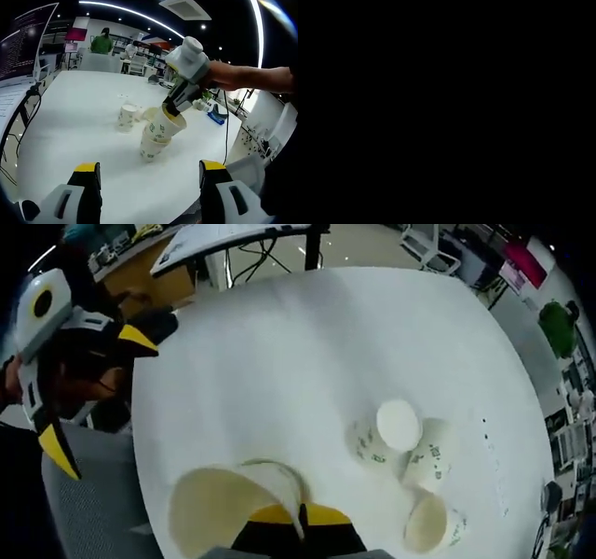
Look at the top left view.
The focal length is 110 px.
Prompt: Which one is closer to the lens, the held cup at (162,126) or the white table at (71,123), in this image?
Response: The held cup sits closer.

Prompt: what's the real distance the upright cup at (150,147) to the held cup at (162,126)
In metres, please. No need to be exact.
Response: Roughly 0.07 m.

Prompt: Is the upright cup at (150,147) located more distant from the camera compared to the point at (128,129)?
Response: no

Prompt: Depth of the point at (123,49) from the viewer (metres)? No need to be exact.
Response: 4.08 m or so.

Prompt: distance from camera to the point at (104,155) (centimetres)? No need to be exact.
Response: Close to 25 cm.

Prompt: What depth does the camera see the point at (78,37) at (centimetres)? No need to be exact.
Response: It's roughly 162 cm from the lens.

